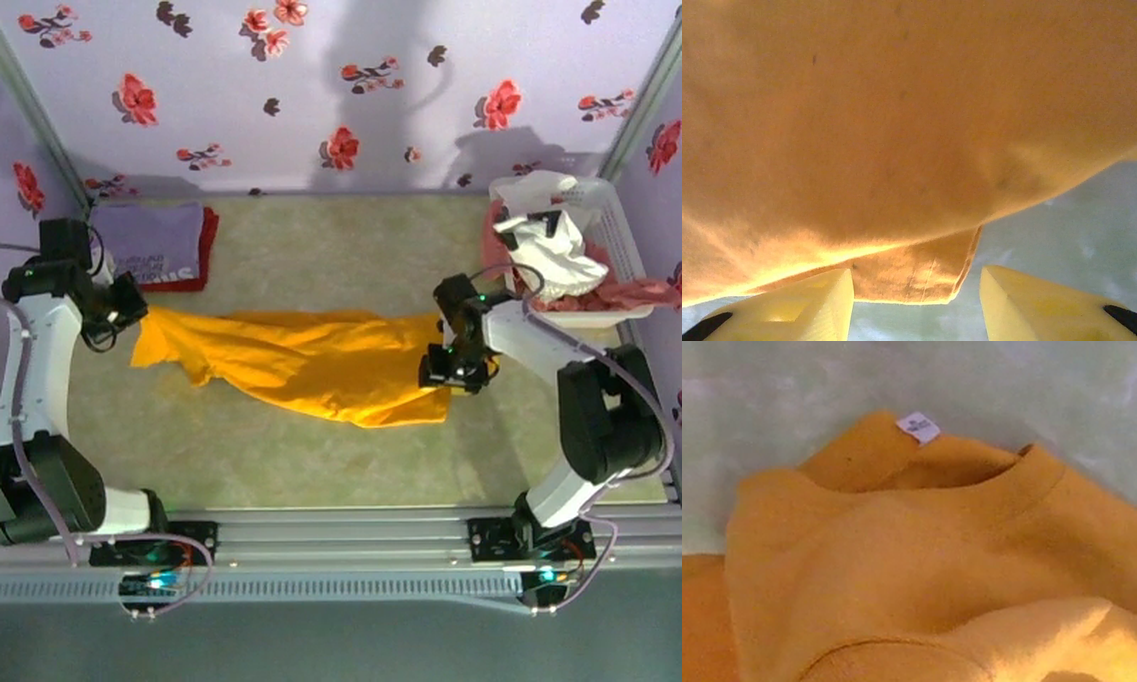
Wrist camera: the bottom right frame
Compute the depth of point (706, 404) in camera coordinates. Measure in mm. roughly 254 millimeters
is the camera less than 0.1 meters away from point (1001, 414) no
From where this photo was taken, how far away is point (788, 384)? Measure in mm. roughly 269 millimeters
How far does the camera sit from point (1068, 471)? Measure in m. roughly 0.301 meters
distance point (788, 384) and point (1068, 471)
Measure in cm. roughly 13.4 centimeters
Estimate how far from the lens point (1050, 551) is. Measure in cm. roughly 28.4 centimeters
